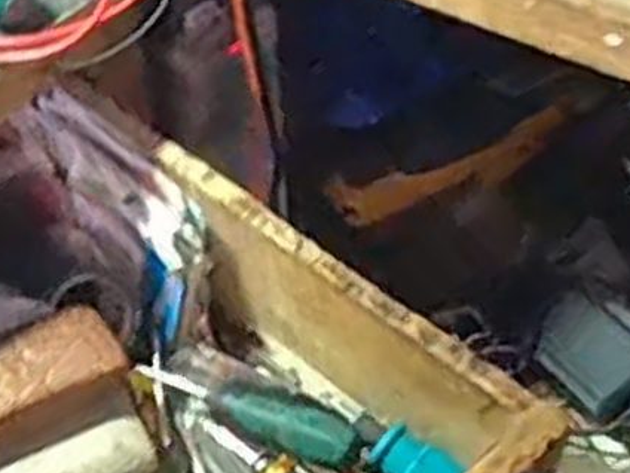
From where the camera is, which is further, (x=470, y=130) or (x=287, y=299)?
(x=470, y=130)

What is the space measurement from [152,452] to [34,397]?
2.52 inches

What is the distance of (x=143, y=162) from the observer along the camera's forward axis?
58.9cm

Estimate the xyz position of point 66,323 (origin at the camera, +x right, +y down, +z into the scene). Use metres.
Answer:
(-0.122, 0.043, 0.553)

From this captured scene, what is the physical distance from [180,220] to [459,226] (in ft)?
1.256

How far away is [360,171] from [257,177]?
21.9cm

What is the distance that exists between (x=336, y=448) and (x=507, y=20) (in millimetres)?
215

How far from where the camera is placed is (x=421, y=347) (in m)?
0.524

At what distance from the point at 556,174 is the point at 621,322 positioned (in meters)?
0.123

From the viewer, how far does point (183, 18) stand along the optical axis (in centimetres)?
68.7

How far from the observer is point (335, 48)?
906mm

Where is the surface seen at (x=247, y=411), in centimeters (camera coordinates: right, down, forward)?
(-3.4, 8.6, 56.9)

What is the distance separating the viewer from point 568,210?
0.890 metres

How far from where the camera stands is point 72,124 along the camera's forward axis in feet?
1.998

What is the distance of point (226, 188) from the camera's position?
0.571 meters

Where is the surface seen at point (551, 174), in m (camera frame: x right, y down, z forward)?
(0.176, -0.047, 0.891)

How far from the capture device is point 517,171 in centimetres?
90.0

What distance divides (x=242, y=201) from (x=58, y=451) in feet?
0.491

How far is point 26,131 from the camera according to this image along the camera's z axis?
2.048 feet
